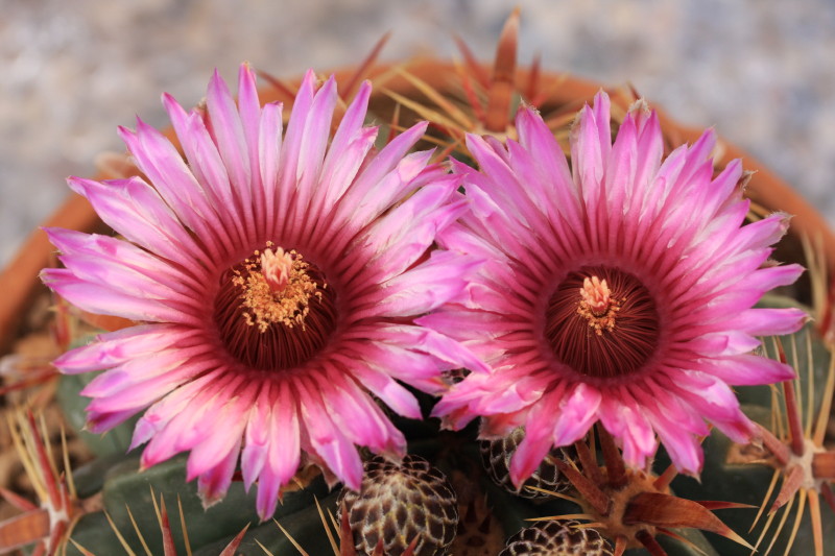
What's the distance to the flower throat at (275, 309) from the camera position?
Approximately 6.6 in

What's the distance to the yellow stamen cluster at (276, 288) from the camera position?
Approximately 6.5 in

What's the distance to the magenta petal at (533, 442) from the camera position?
Approximately 5.8 in

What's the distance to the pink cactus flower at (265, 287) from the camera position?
Approximately 6.6 in

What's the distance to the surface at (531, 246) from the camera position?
Approximately 6.4 in

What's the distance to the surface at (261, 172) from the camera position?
Approximately 6.4 in

